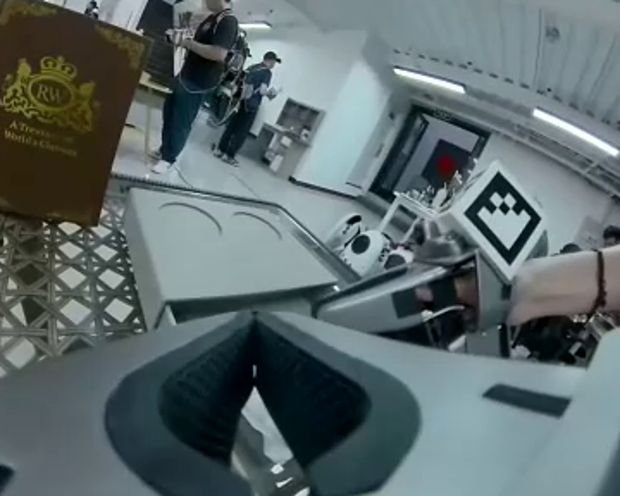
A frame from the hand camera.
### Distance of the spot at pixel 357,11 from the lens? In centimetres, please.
Close to 277.7 cm.

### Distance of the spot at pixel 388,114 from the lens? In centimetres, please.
Close to 471.7 cm.

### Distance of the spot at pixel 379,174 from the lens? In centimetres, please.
Close to 584.9 cm.

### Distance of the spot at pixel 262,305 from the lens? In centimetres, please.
Close to 29.6 cm.

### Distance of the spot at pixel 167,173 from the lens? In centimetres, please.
Close to 202.3 cm.

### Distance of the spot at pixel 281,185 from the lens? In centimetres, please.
Close to 379.5 cm.

